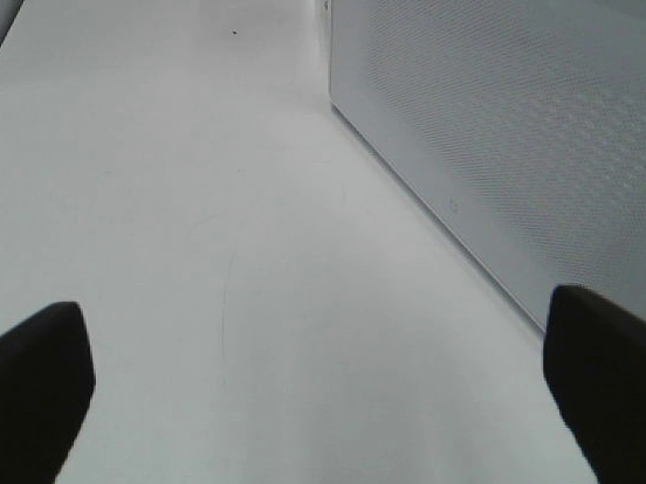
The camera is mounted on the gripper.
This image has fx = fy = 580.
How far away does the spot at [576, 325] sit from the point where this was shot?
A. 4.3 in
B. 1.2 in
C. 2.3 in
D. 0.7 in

A

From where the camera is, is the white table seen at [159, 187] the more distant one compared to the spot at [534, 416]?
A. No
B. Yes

B

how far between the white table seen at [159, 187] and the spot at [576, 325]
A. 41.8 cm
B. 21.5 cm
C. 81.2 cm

A

